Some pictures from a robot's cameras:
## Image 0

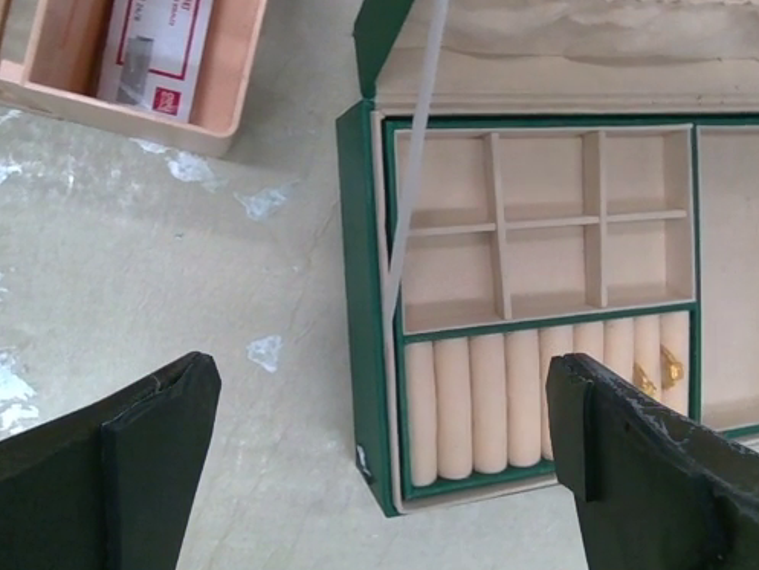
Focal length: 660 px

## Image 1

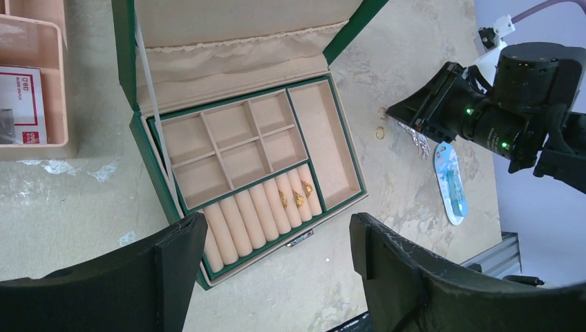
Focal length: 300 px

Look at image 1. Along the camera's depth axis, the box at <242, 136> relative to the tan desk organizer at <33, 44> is farther.
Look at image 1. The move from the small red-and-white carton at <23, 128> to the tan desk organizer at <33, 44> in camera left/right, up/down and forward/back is 28 mm right, 58 mm up and 22 mm back.
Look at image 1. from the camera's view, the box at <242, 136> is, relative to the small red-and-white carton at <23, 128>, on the right.
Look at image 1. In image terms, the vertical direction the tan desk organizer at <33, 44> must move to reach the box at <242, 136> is down.
